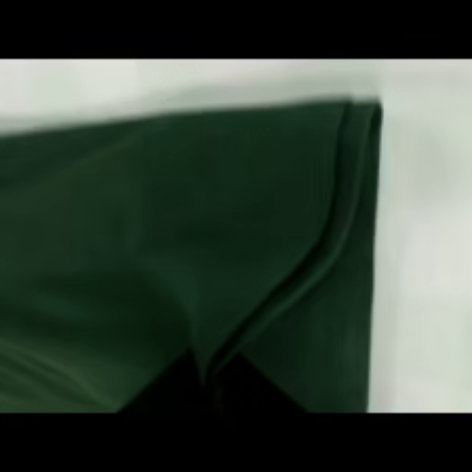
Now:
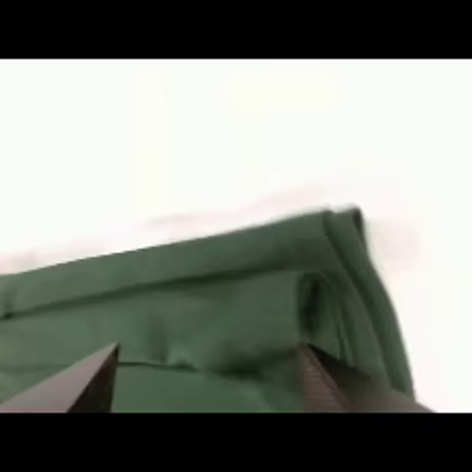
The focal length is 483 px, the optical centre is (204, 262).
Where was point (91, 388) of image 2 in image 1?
on the gripper
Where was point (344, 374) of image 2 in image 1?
on the gripper
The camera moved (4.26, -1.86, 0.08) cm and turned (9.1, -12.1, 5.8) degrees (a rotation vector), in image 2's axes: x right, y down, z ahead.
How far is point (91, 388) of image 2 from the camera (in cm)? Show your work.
In image 1: it moves with the camera, so can't triangulate
Depth by eye ≈ 16.1 cm
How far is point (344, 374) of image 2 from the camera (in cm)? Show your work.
In image 1: it moves with the camera, so can't triangulate
Depth by eye ≈ 16.0 cm
